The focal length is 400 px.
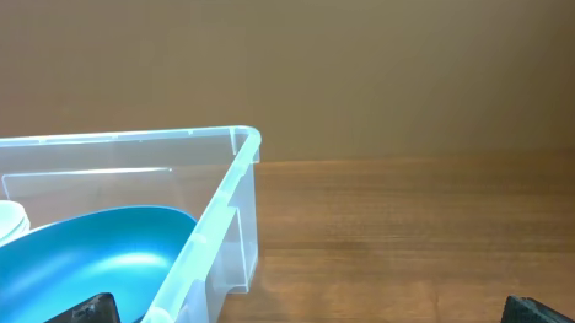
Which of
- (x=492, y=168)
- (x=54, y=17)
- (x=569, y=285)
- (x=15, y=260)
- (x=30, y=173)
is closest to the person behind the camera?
(x=569, y=285)

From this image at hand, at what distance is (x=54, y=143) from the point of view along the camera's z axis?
1.387 feet

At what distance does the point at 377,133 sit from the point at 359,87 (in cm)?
7.7

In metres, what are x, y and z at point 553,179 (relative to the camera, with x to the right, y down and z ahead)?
(0.355, 0.025, 0.500)

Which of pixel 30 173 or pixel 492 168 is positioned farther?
pixel 492 168

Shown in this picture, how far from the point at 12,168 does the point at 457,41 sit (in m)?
0.556

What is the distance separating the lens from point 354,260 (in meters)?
0.399

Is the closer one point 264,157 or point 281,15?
point 281,15

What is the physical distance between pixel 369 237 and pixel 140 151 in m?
0.255

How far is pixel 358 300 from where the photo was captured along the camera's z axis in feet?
1.150

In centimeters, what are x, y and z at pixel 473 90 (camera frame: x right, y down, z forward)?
(27.1, -10.3, 55.8)

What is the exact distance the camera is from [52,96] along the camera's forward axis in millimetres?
648

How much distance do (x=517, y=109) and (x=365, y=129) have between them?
22.6 cm

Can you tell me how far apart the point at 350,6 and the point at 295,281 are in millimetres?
364

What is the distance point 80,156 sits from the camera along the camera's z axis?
0.422 metres

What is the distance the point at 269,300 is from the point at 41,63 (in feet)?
1.688

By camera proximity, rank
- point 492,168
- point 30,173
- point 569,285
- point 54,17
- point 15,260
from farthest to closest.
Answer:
point 54,17
point 492,168
point 30,173
point 15,260
point 569,285

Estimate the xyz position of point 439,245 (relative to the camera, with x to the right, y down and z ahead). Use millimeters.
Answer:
(160, 88, 405)

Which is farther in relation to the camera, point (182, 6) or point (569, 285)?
point (182, 6)

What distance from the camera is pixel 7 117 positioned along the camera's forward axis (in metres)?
0.675

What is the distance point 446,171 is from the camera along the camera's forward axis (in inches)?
21.79

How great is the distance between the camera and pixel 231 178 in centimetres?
29.7

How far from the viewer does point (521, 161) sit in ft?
1.827
